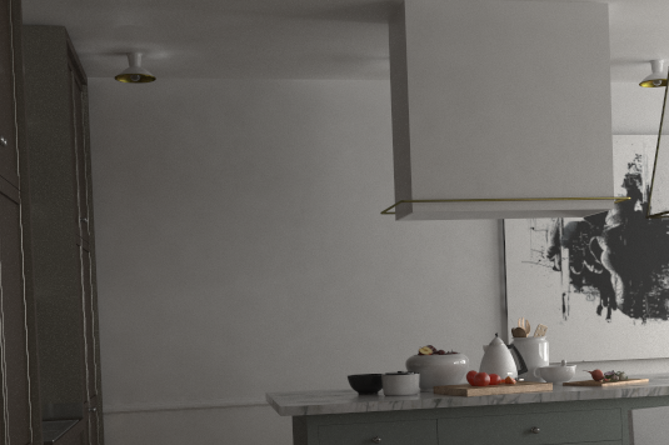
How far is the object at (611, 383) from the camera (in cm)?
482.2
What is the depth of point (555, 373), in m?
4.859
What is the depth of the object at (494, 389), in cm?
456.2
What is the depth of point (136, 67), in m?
5.346
